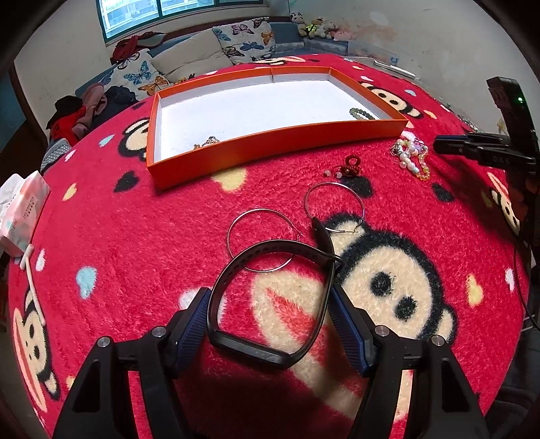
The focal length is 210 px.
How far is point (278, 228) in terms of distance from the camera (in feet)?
0.487

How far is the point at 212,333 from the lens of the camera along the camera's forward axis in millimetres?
97

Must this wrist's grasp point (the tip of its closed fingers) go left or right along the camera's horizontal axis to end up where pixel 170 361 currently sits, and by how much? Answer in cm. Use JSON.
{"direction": "left", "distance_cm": 3.8}

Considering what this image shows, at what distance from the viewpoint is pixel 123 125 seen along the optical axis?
0.811ft

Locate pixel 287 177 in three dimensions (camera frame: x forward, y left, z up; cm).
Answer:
(17.3, -1.4, 4.9)

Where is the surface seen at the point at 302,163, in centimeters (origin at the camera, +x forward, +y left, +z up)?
(18.2, -2.9, 6.5)

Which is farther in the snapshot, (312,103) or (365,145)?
(312,103)

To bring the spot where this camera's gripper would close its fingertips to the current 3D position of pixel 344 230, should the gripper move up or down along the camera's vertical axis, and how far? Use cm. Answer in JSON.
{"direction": "up", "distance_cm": 3.8}

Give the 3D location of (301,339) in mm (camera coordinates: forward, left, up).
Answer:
(112, -19, -62)

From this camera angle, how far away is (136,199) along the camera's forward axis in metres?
0.165

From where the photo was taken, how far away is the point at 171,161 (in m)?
0.142

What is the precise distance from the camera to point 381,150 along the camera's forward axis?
0.203 metres

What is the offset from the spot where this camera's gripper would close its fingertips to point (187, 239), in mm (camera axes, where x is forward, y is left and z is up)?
(14, 61, 31)

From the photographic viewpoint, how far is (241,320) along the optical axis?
0.118 metres

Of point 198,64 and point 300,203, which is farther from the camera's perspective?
point 198,64

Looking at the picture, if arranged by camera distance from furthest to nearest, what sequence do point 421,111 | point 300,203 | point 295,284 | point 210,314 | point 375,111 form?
point 421,111, point 375,111, point 300,203, point 295,284, point 210,314

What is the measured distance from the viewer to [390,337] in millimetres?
67

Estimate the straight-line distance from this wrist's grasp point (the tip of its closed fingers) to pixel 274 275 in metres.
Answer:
0.009

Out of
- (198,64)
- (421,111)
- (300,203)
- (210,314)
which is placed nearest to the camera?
(210,314)

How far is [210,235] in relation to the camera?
146 millimetres

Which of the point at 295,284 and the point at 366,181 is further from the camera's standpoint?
the point at 366,181

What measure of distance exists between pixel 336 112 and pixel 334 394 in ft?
0.986

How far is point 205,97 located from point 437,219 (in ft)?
1.106

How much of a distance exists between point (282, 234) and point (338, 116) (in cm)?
19.2

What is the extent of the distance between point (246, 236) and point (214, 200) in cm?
4.4

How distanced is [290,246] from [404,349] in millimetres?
89

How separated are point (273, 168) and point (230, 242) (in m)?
0.080
